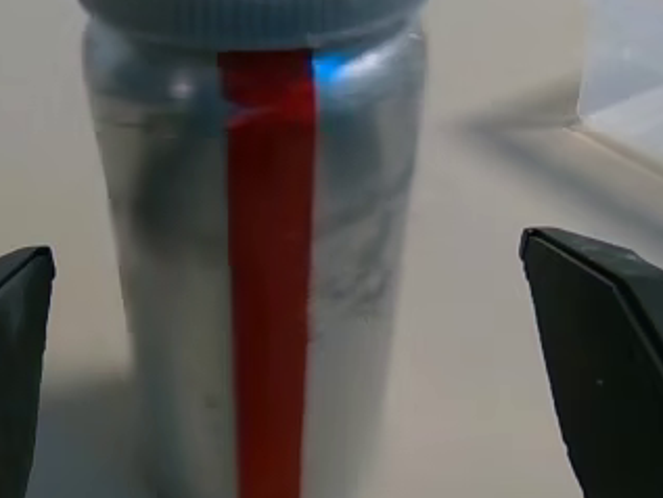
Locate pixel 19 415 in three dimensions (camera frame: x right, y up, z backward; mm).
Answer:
(-40, -22, -103)

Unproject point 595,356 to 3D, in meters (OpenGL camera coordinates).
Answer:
(0.032, -0.013, -0.108)

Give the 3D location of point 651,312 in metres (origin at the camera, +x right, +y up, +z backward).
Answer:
(0.036, -0.007, -0.100)

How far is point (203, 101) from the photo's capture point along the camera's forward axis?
4.25 inches

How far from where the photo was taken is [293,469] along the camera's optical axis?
160 mm

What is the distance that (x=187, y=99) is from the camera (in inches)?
4.26

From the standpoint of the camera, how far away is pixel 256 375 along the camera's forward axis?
5.56 inches

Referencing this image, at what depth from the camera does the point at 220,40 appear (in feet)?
0.338

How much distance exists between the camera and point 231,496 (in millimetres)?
162

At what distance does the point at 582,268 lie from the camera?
0.113 m

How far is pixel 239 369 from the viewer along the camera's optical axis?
0.140 metres

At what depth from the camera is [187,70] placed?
10.7 centimetres
